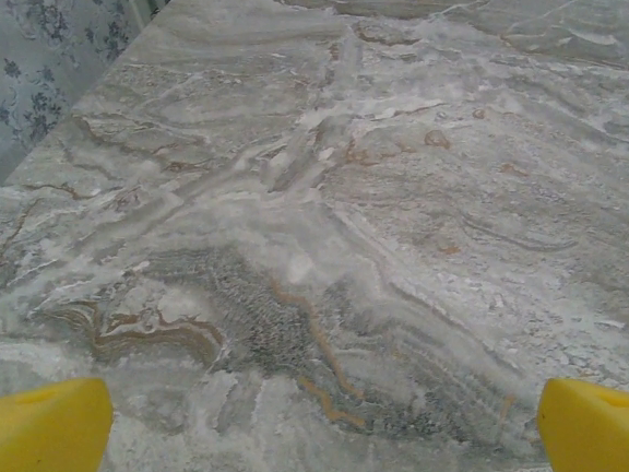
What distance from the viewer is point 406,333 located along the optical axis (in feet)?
0.542

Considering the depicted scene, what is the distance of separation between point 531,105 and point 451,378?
176 millimetres

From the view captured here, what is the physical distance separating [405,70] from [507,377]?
0.205 m

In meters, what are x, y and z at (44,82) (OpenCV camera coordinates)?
(-0.202, -0.115, 0.320)

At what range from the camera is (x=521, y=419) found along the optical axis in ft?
0.466

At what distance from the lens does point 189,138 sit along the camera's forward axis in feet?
0.832

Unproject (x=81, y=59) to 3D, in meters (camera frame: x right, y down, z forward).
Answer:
(-0.192, -0.145, 0.353)

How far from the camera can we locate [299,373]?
15.9cm

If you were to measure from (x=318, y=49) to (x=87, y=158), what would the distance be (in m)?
0.170

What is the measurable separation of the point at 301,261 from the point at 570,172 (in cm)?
14.2

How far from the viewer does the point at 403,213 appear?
0.668 ft

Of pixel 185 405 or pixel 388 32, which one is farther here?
pixel 388 32

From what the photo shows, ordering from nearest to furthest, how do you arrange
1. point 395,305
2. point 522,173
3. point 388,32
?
point 395,305
point 522,173
point 388,32

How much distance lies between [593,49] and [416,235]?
202 millimetres

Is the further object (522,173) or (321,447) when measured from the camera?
(522,173)

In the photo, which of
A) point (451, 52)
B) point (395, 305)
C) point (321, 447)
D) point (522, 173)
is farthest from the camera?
point (451, 52)

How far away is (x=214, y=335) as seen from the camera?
0.561 ft

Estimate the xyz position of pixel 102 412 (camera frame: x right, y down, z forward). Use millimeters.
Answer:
(-46, 38, 91)

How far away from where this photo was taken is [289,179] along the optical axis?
224mm

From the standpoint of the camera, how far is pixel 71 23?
1.114 feet

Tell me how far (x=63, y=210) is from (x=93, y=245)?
0.035 m

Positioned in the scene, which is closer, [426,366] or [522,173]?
[426,366]

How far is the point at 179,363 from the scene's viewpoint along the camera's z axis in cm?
16.5
